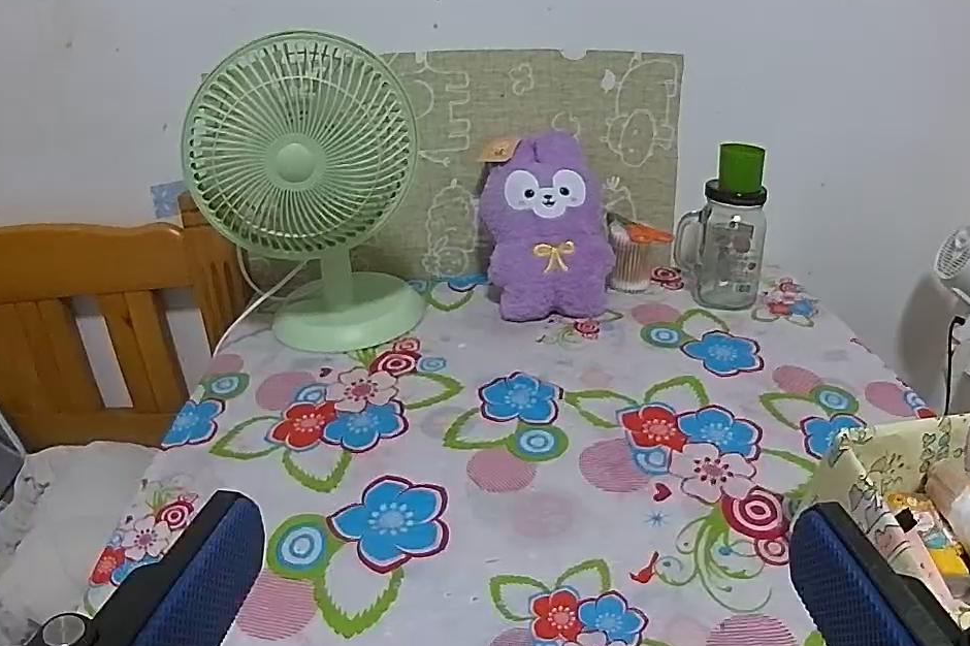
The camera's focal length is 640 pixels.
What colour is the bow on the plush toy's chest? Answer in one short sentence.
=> The bow is yellow.
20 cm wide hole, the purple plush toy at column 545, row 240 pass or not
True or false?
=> True.
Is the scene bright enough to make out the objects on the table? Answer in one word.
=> Yes
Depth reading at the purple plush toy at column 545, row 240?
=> 68 cm.
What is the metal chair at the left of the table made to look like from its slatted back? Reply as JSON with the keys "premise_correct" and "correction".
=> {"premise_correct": false, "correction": "The chair at the left is wooden, not metal."}
